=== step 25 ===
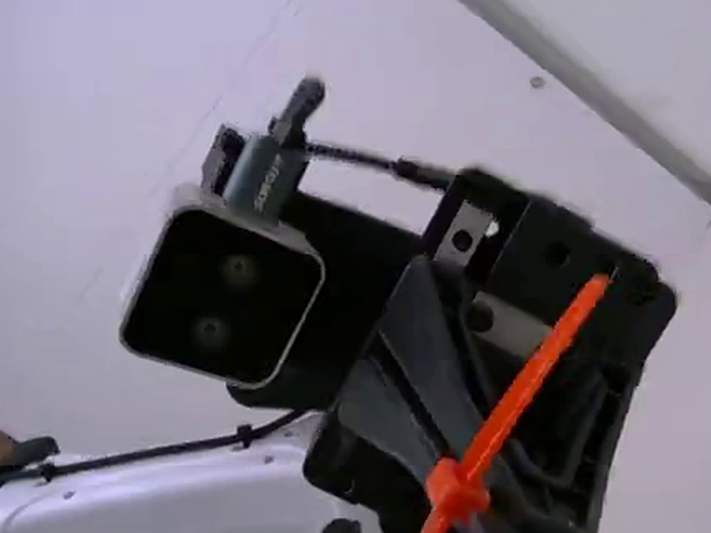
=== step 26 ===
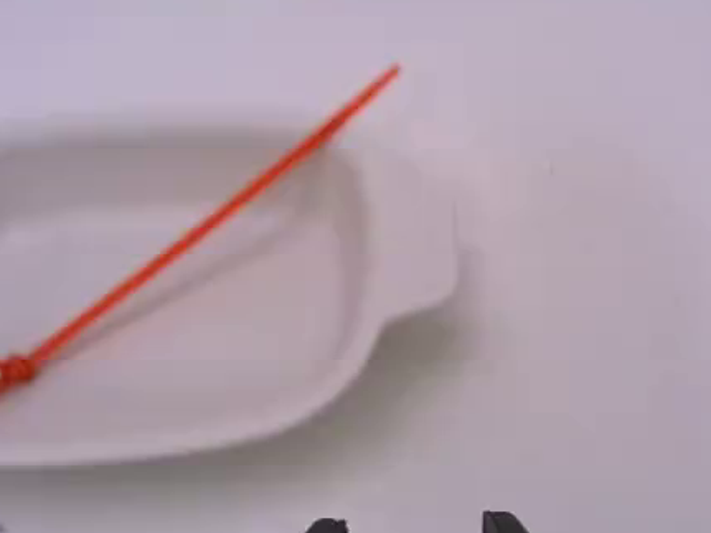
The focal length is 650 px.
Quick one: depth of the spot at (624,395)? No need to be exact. about 21 cm
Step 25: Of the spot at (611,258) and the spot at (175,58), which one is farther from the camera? the spot at (175,58)
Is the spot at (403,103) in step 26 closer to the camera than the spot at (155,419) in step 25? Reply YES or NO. YES
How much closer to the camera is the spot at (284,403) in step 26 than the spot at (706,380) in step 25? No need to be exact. 45 cm
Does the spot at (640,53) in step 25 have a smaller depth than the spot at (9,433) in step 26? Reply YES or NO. NO
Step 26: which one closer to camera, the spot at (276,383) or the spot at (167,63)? the spot at (276,383)
